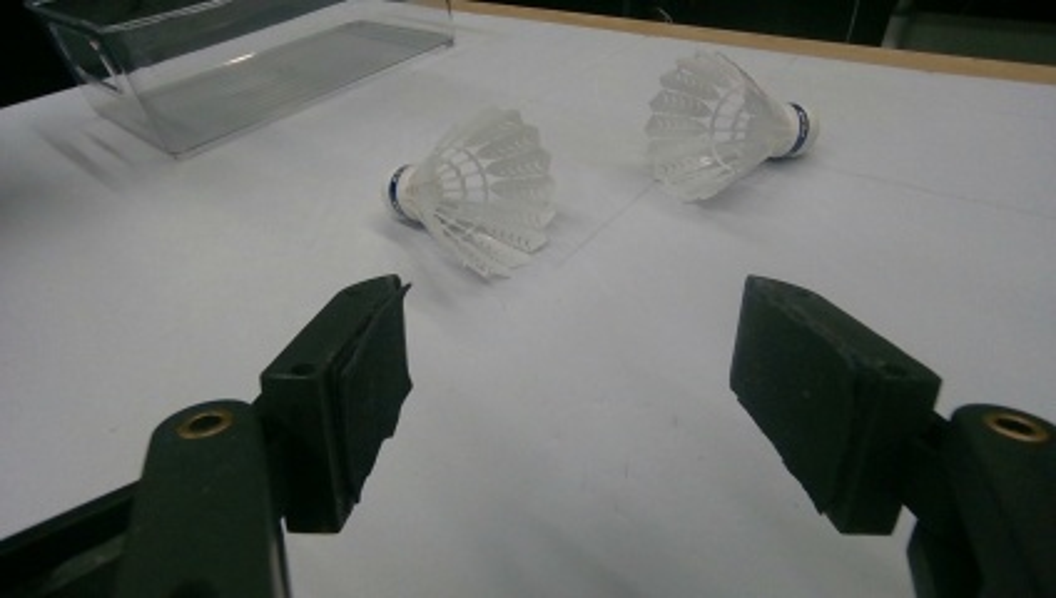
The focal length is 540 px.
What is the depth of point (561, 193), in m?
0.27
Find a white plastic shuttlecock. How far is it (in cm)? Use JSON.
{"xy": [721, 128], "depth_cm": 24.6}
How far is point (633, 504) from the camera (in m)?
0.14
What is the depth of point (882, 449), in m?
0.07
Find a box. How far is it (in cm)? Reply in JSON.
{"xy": [193, 68], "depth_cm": 31.6}
